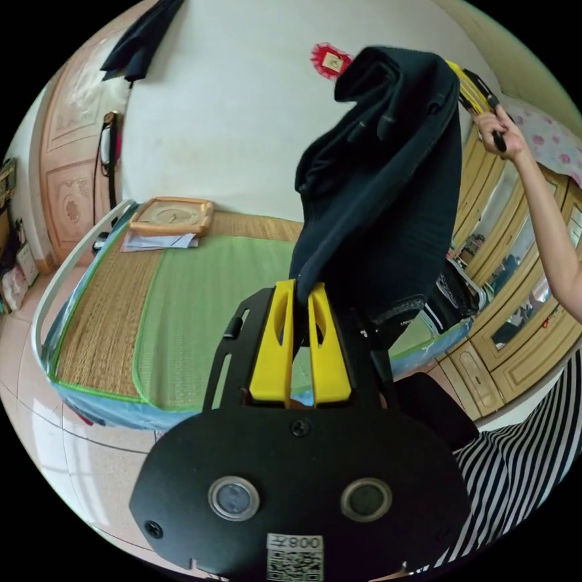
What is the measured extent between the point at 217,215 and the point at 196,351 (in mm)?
802

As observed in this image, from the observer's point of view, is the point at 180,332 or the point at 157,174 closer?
the point at 180,332

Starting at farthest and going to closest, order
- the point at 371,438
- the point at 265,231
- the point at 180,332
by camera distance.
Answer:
the point at 265,231 > the point at 180,332 > the point at 371,438

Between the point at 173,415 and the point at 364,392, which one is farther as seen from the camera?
the point at 173,415

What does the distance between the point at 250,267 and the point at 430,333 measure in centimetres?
95.0

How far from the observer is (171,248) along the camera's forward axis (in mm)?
665

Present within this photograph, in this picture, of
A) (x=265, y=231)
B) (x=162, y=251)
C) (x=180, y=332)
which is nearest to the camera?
(x=180, y=332)

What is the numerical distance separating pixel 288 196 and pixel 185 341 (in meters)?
0.99

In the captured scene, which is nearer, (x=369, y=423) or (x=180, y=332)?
(x=369, y=423)

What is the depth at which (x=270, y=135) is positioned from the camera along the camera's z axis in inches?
29.80

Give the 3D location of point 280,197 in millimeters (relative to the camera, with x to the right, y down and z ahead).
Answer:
(-72, -574, 1050)

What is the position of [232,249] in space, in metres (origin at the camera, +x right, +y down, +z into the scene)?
(-0.261, -0.184, 0.784)

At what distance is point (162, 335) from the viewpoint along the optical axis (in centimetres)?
41.8

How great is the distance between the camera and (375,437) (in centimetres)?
4.2

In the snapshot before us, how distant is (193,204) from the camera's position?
88.8 centimetres

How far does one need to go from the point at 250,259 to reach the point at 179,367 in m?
0.51

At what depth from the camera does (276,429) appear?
4.7 cm

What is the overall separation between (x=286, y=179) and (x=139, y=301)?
96.1 cm

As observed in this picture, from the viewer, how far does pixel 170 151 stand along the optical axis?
65.6 centimetres

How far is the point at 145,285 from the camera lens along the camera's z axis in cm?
50.5

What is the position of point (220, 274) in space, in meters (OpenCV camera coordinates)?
(-0.261, -0.061, 0.654)

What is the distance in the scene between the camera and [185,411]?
1.027 ft

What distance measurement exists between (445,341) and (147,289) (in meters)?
1.46
